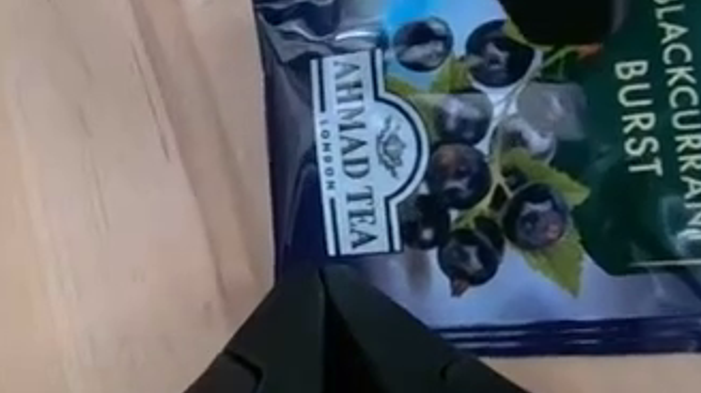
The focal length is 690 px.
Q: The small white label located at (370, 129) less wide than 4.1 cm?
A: yes
